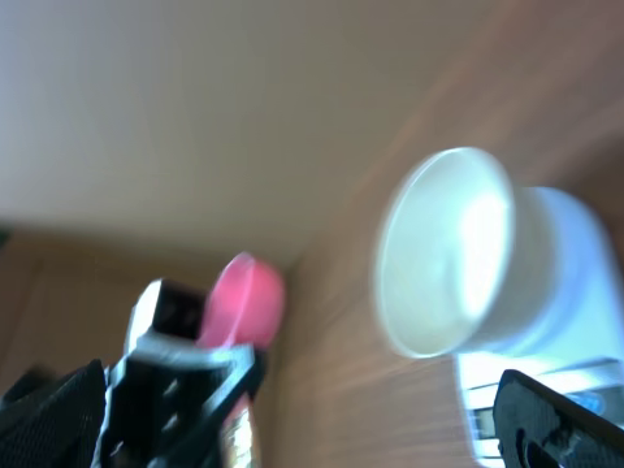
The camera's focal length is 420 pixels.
(1) Should you shift left or right to be lined up with the pink scoop at x=243, y=310?
Solution: Looks like left.
(2) Which way is the white bowl at x=466, y=247 from the fingertips, left or right, and how far? Report lengths in cm.
Solution: Looks like 14.9 centimeters to the right.
(3) fingertips to the white bowl at x=466, y=247, forward component along the gripper's axis only? Report lengths in cm.
Solution: Roughly 27.4 centimeters ahead of the tips.
(4) Gripper needs to go left or right to reach the white scale at x=579, y=351?
Solution: Going by the photo, right.
(5) How far does the arm still need to advance before the fingertips are even with the white scale at x=579, y=351? Report lengths in cm.
Solution: Approximately 15.1 centimeters.
